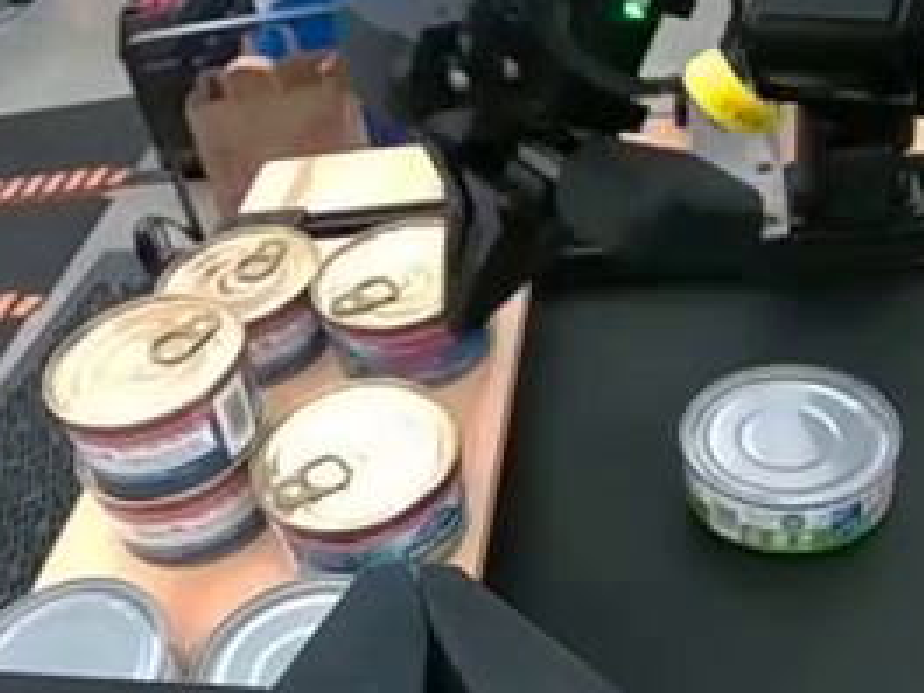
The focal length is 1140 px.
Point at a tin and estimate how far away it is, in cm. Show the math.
Pixel: (789, 432)
Opposite edges: (684, 458), (897, 458)
Apparent size = 897 - 684 = 213 px
Real size ≈ 8.1 cm
Distance from the camera = focal length · real size / apparent size = 1140 · 8.1 / 213 = 43.4 cm
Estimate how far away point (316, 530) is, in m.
0.433
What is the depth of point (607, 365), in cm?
58.2
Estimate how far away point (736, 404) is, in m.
0.490
